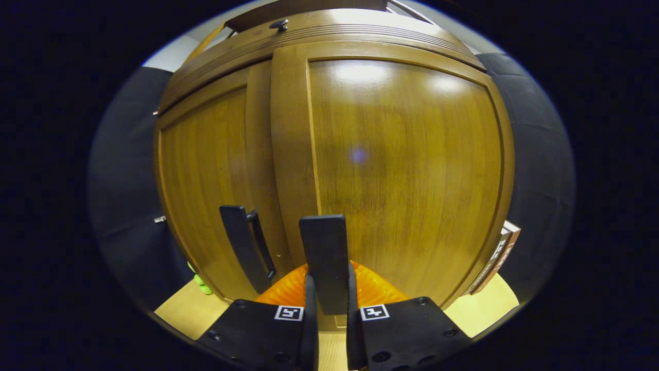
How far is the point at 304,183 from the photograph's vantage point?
131mm

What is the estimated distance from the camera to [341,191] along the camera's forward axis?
0.14 m

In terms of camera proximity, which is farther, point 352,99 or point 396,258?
point 396,258

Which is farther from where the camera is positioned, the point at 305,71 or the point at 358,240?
the point at 358,240

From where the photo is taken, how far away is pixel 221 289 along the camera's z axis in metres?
0.25

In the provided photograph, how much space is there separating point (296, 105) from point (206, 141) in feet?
0.39

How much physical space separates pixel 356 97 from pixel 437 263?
0.707 feet

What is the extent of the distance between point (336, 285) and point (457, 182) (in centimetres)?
14.7

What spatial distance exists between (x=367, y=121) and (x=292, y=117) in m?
0.06

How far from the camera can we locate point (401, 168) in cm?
12.5

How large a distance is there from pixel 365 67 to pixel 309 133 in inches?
3.43

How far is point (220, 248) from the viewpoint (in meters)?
0.18

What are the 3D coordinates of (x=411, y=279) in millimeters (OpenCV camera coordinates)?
(99, 126, 158)

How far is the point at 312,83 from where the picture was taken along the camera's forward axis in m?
0.11

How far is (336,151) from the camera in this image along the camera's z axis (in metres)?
0.13

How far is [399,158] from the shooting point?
12.3cm

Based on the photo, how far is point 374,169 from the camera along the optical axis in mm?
128

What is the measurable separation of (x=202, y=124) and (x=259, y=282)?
0.22m

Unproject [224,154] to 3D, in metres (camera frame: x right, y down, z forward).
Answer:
(-0.110, -0.041, 0.141)

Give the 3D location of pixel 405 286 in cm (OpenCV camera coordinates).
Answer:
(9.8, 14.4, 16.5)

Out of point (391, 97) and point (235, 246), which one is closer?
point (391, 97)
